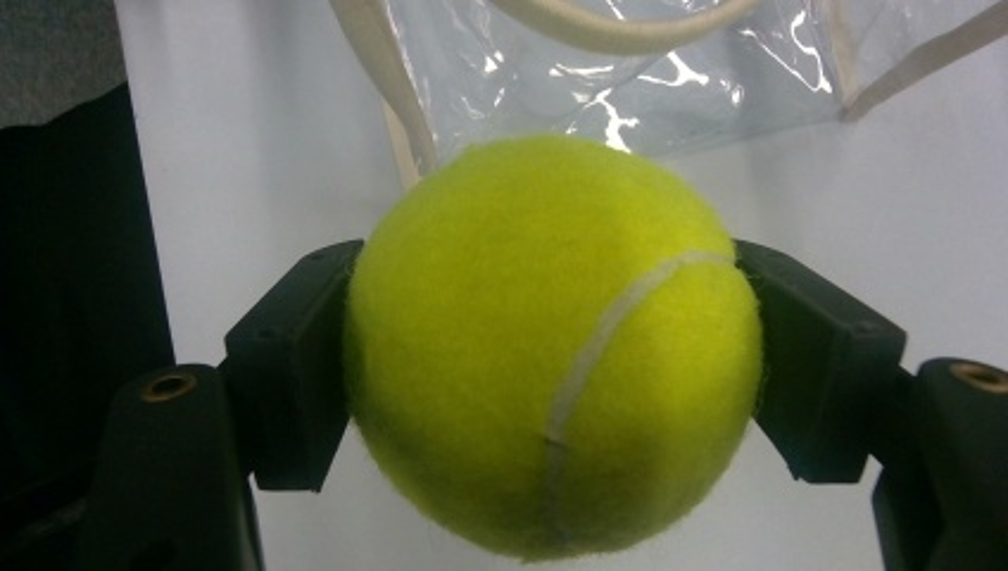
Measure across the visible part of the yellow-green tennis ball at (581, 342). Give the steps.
Real span ≈ 6.3 cm
Opposite edges: (347, 373), (757, 320)
Span in pixels = √((757 - 347)² + (373 - 320)²) = 413 px
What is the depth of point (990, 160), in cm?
27.3
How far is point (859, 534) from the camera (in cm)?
26.8
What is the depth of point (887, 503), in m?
0.066
